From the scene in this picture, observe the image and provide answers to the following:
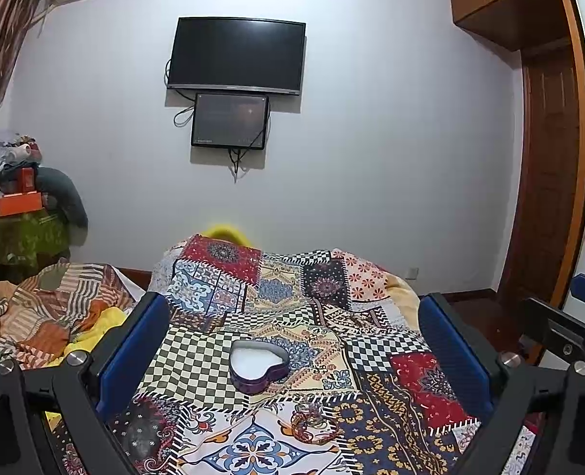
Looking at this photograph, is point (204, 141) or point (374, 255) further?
point (374, 255)

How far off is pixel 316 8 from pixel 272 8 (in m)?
0.263

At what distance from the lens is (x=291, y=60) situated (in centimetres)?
138.1

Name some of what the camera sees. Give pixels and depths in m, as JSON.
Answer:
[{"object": "quilt", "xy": [414, 383], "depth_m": 0.449}]

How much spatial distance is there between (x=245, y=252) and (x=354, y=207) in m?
0.925

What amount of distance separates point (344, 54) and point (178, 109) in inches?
39.52

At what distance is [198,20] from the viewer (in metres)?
1.248

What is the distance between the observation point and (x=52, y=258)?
51.22 inches

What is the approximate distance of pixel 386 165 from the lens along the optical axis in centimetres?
167.2

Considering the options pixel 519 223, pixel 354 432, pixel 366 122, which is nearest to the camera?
pixel 354 432

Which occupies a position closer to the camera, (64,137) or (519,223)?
(64,137)

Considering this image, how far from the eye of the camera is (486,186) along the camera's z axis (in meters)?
1.802

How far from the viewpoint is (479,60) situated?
154.5 centimetres

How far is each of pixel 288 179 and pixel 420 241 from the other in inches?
38.10

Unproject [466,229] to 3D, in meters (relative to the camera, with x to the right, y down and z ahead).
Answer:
(1.245, -0.034, 1.871)

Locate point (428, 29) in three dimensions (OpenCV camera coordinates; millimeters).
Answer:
(909, -1353, 1455)

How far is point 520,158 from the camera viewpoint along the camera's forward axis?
1.706 meters

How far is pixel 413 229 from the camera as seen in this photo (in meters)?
1.813
